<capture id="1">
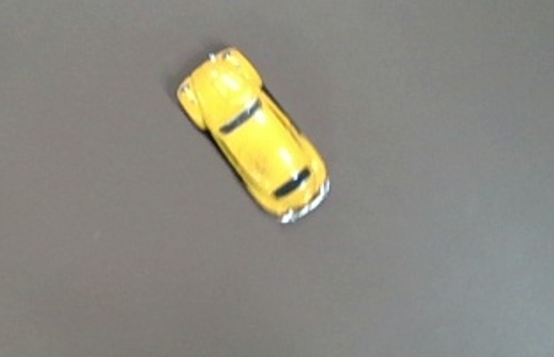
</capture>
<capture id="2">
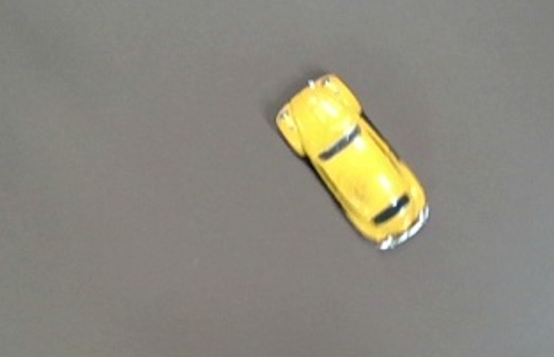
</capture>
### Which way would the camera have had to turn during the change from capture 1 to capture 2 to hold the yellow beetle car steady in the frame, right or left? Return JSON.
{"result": "right"}

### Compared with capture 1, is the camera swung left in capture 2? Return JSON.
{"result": "yes"}

